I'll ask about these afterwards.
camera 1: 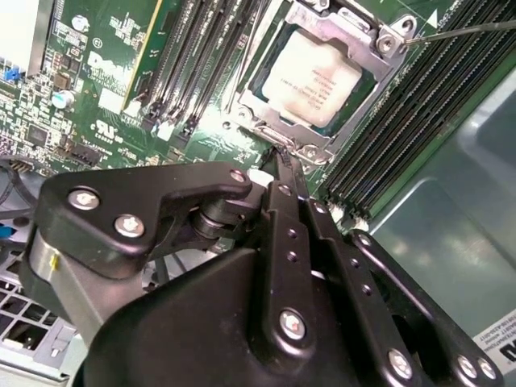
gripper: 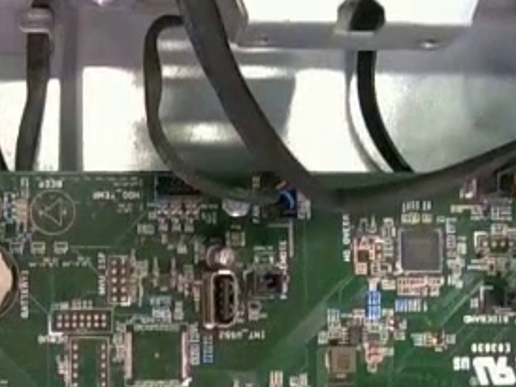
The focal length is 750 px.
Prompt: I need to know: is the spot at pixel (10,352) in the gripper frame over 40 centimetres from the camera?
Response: Nope.

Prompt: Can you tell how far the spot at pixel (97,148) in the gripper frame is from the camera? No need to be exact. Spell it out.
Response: Twenty-two centimetres.

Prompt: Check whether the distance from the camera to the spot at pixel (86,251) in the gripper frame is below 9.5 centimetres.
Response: Nope.

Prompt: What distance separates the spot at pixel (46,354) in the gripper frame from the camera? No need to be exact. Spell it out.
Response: Nineteen centimetres.

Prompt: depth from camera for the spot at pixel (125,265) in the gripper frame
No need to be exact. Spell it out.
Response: Twenty centimetres.

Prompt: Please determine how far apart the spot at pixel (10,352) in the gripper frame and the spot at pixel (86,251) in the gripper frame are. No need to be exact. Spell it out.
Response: Three centimetres.

